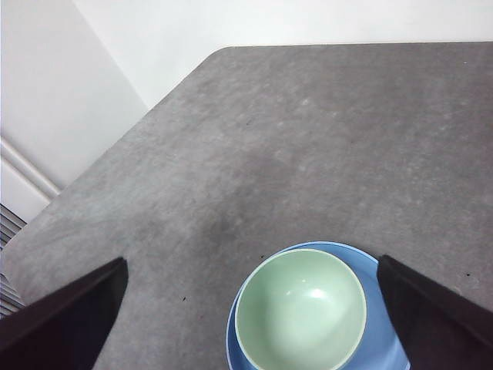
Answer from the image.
Question: I'm the arm. In my wrist camera, how far is the bowl near (300, 311) above or below where I'm pointing? A rough figure will do. Tell me briefly.
Answer: Just 211 millimetres down.

Question: Operator question: is the bowl near (300, 311) to the gripper's left in this view? Reply YES or NO.
Answer: NO.

